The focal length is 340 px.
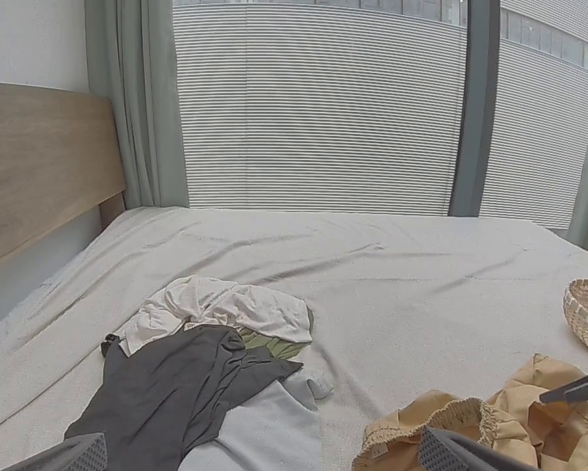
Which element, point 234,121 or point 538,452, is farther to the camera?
point 234,121

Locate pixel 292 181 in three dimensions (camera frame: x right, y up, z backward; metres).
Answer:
(-0.007, 0.247, -1.531)

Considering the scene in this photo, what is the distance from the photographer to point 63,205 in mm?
838

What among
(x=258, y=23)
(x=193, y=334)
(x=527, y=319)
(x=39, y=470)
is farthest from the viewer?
(x=258, y=23)

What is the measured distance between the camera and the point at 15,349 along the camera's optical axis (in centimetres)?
44.1

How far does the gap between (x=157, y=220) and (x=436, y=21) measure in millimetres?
1536

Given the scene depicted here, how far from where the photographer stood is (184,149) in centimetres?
133.6

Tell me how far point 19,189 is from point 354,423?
33.33 inches

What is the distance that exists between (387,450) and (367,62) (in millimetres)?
1516

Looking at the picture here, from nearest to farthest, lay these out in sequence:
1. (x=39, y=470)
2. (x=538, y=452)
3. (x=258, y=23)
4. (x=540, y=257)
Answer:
(x=39, y=470)
(x=538, y=452)
(x=540, y=257)
(x=258, y=23)

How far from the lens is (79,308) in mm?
596

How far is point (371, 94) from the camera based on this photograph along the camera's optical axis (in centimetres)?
148.0

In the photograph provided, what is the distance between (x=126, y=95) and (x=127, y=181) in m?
0.353

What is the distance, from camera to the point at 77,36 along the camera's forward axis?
1.024 m

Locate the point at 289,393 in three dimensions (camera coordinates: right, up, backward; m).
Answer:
(-0.003, -0.210, -0.420)

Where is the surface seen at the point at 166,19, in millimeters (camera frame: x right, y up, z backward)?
(-460, 832, -1115)

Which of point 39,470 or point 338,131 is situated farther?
point 338,131

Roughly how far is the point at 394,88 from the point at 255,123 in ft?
2.157

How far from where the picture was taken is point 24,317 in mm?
532

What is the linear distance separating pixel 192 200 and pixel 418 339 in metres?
1.170

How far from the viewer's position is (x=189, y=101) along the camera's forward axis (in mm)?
1376

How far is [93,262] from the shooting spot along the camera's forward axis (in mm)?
800
